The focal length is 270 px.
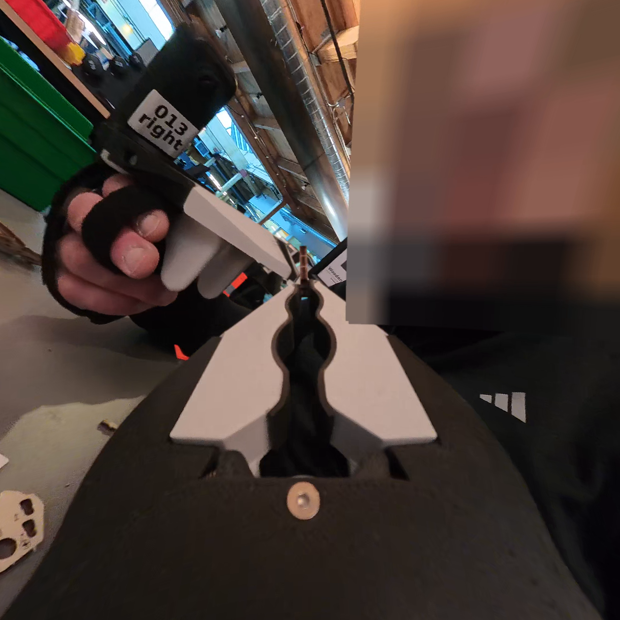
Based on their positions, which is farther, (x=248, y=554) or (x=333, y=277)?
(x=333, y=277)

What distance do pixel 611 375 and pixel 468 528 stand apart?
0.26 m

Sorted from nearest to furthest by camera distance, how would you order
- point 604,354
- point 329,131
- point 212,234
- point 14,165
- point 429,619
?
point 429,619 < point 212,234 < point 604,354 < point 14,165 < point 329,131

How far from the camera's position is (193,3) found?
4.72 m

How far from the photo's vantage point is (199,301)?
0.978ft

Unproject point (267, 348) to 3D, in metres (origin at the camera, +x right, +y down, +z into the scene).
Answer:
(-0.014, 0.012, 0.089)

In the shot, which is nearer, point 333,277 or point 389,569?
point 389,569

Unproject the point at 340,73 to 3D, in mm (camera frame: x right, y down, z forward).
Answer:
(409, -3228, 3730)

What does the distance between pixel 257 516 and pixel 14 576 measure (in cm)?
14.9

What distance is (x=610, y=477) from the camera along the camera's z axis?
182 mm

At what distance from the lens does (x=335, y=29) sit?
11.064 ft

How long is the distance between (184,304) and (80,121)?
395 mm

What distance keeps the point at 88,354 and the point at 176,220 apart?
16.0 cm

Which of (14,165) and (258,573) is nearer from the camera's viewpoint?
(258,573)

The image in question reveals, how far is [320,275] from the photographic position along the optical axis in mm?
776

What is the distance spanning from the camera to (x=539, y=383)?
21.8 cm

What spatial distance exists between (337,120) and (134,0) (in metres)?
3.92

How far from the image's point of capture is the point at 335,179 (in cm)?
472.1

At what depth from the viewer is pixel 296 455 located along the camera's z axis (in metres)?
0.26

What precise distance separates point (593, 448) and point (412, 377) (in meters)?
0.21

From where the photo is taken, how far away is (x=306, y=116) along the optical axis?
397.7cm

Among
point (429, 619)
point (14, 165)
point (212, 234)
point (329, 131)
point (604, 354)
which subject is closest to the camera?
point (429, 619)

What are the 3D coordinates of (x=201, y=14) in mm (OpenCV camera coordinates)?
(-1905, -5155, 4732)
